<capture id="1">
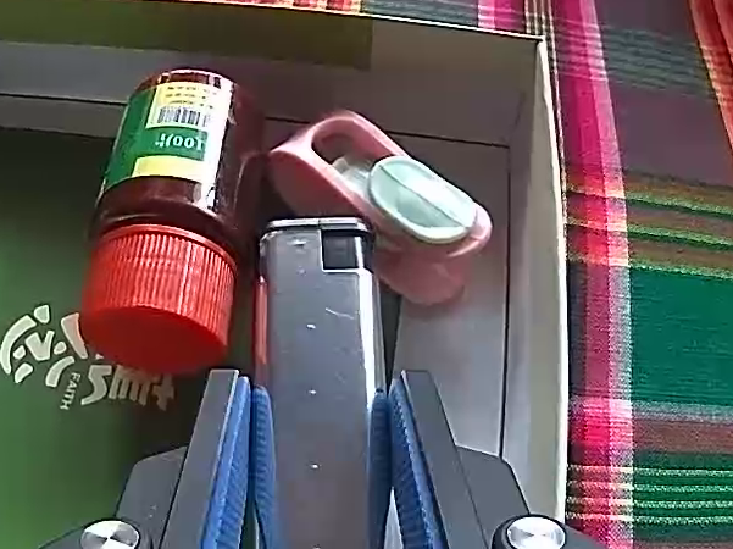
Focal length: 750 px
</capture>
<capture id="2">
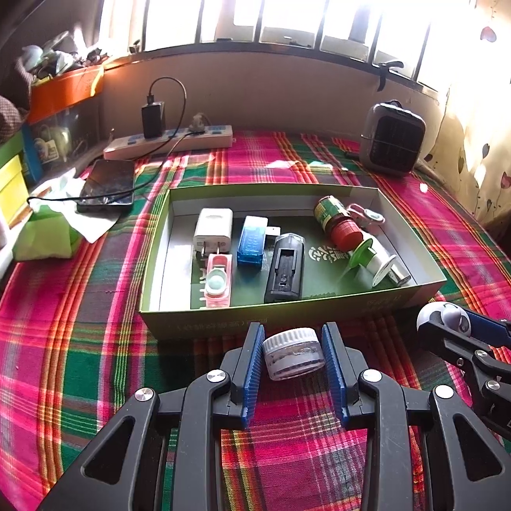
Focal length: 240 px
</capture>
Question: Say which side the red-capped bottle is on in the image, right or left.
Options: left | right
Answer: right

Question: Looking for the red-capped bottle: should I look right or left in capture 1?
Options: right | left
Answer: left

